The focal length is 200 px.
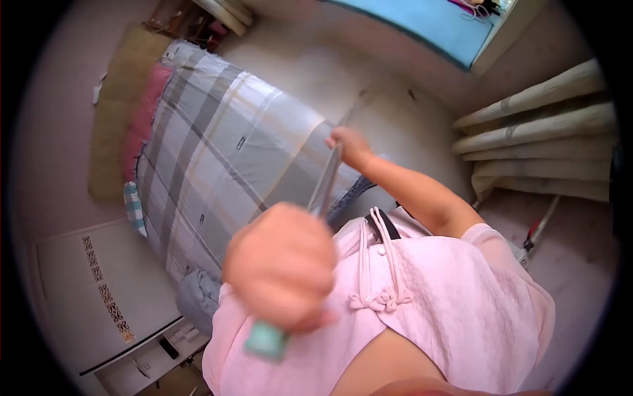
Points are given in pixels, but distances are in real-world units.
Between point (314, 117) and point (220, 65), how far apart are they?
0.785 metres

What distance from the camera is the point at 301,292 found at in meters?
0.093

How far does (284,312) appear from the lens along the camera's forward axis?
0.087 meters

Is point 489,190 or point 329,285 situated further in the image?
point 489,190

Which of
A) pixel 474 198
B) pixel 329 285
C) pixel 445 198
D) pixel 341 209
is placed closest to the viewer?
pixel 329 285

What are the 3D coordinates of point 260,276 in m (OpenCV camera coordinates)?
(-0.031, 0.045, 0.100)

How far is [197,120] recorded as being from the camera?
1066 millimetres

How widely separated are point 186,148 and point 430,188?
136.9 centimetres

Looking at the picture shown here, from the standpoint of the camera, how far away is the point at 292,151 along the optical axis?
83.4cm

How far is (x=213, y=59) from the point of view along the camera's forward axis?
0.992 metres

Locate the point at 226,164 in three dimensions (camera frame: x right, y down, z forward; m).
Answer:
(-0.487, -0.145, 1.002)

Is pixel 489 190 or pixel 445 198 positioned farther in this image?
pixel 489 190

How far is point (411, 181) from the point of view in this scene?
35.6 centimetres

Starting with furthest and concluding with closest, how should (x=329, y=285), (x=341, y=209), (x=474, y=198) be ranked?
(x=474, y=198)
(x=341, y=209)
(x=329, y=285)

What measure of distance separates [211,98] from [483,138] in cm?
145.2

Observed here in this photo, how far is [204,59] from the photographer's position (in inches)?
39.35

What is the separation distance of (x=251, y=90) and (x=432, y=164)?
3.899 ft

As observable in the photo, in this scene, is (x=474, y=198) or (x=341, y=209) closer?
(x=341, y=209)

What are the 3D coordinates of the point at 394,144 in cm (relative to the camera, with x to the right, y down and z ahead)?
(52.7, -32.7, 128.3)

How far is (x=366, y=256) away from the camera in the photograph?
0.245m

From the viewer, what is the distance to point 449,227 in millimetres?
278

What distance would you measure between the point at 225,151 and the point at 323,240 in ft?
3.347

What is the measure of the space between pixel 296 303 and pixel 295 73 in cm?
162.7
